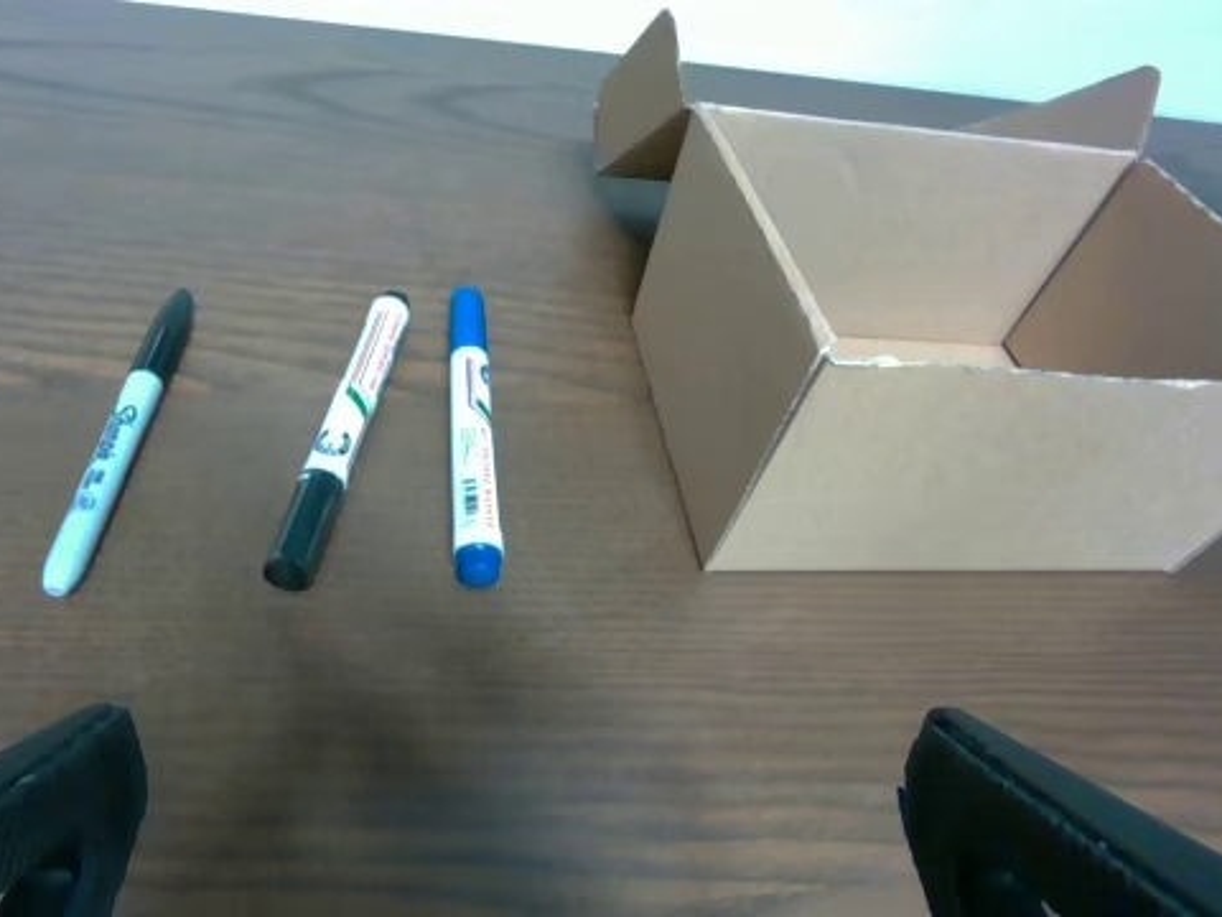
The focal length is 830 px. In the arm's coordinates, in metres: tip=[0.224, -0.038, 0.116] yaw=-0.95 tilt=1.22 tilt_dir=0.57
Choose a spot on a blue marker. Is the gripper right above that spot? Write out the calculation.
Blue marker: at (479, 546)
Going straight down, the gripper lands: below the picture
Error right in the picture ≈ 0.006 m
Error up in the picture ≈ 0.116 m
Picture right, in the arm's axes = (cos(yaw), sin(yaw)) = (cos(-0.95), sin(-0.95)) = (0.582, -0.813)
Picture up, in the arm's axes = (-sin(yaw), cos(yaw)) = (0.813, 0.582)
Move = error right × picture right + error up × picture up = 0.006 × (0.582, -0.813) + 0.116 × (0.813, 0.582) = (0.098, 0.063) m
New position = tip + move = (0.224, -0.038) + (0.098, 0.063) = (0.322, 0.025) m
Distance to move = √(0.098² + 0.063²) = 0.117 m
Lined up (within 0.02 m)? 0.117 ≥ 0.02, so no
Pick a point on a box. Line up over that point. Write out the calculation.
Box: at (1080, 406)
Going straight down, the gripper lands: below the picture
Error right in the picture ≈ 0.163 m
Error up in the picture ≈ 0.127 m
Picture right, in the arm's axes = (cos(yaw), sin(yaw)) = (cos(-0.95), sin(-0.95)) = (0.582, -0.813)
Picture up, in the arm's axes = (-sin(yaw), cos(yaw)) = (0.813, 0.582)
Move = error right × picture right + error up × picture up = 0.163 × (0.582, -0.813) + 0.127 × (0.813, 0.582) = (0.198, -0.059) m
New position = tip + move = (0.224, -0.038) + (0.198, -0.059) = (0.422, -0.097) m
Distance to move = √(0.198² + (-0.059)²) = 0.207 m
Lined up to begin with (within 0.02 m)? 0.207 ≥ 0.02, so no
